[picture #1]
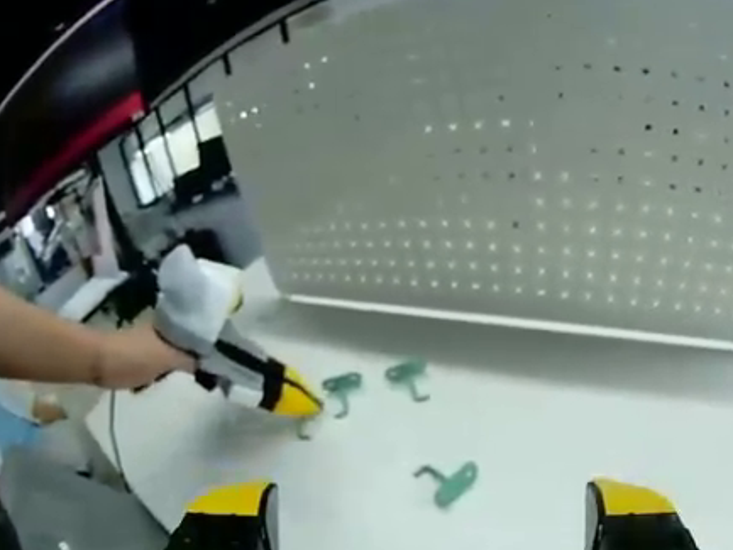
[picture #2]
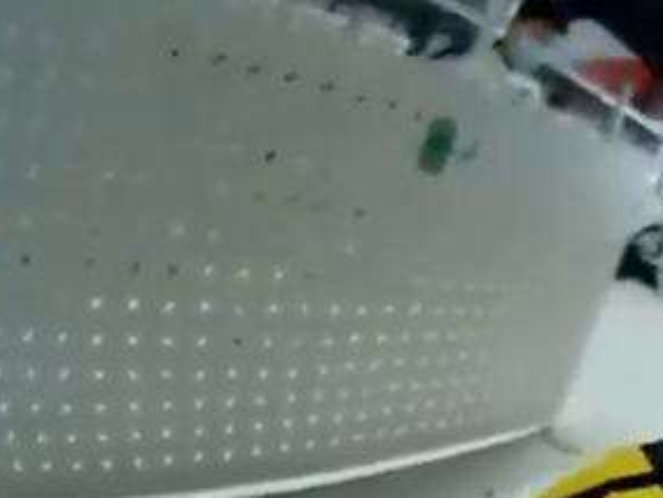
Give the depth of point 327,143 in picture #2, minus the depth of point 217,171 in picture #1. -2.423m
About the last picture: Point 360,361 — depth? 0.410m
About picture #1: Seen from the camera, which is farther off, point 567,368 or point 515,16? point 567,368
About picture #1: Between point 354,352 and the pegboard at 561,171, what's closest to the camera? the pegboard at 561,171
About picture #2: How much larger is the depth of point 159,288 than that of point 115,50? 0.061m
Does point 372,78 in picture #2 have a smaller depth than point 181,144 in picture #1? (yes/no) yes
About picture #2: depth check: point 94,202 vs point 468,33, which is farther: point 468,33
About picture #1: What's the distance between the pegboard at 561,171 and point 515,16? 0.151m
